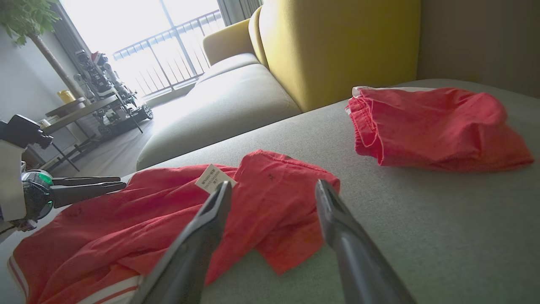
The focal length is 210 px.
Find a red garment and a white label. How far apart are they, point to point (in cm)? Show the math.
Red garment: at (437, 129), depth ≈ 20.5 cm
White label: at (212, 176), depth ≈ 19.2 cm
Gap across the image ≈ 22.3 cm
Depth gap = 20.5 − 19.2 = 1.3 cm
Total distance = √(gap across the image² + depth gap²) = √(22.3² + 1.3²) = 22.3 cm
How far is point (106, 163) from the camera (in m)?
1.74
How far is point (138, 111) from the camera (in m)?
2.45
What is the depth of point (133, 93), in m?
2.65
